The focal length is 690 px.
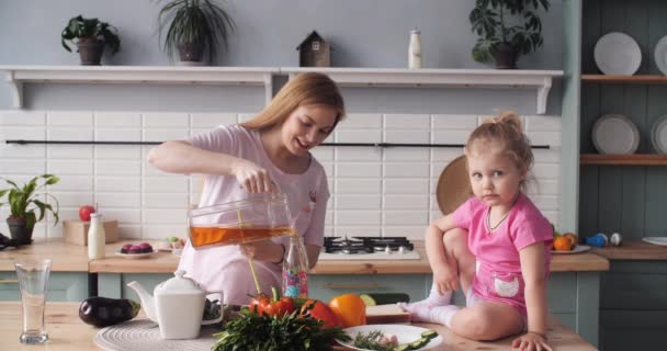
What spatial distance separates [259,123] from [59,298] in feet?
5.03

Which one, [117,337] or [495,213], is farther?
[495,213]

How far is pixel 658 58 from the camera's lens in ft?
11.8

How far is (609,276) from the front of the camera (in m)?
3.27

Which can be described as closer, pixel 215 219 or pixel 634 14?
pixel 215 219

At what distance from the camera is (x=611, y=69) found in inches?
140

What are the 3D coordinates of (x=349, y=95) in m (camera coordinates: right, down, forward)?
(0.08, -0.41, 3.62)

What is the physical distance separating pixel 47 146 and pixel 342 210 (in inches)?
61.8

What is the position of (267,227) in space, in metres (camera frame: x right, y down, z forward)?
(-0.16, 0.13, 1.69)

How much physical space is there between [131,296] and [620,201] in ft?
8.24

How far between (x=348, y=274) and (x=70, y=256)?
123 centimetres

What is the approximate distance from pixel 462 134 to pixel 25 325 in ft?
8.29

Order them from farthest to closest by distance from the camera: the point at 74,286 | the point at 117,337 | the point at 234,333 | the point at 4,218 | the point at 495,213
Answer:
the point at 4,218, the point at 74,286, the point at 495,213, the point at 117,337, the point at 234,333

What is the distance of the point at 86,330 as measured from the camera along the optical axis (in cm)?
167

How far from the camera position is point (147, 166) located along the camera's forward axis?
3.60 metres

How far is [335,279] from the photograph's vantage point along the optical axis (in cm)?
304

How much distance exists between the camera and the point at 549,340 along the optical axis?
1.65 m

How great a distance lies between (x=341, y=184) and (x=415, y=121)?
51 cm

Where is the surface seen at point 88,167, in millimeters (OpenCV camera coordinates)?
(-1276, -43, 3615)

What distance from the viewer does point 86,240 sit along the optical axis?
336 cm

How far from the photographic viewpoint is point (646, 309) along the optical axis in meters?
3.29

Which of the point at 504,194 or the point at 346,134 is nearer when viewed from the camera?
the point at 504,194

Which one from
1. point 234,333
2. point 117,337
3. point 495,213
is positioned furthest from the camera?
point 495,213
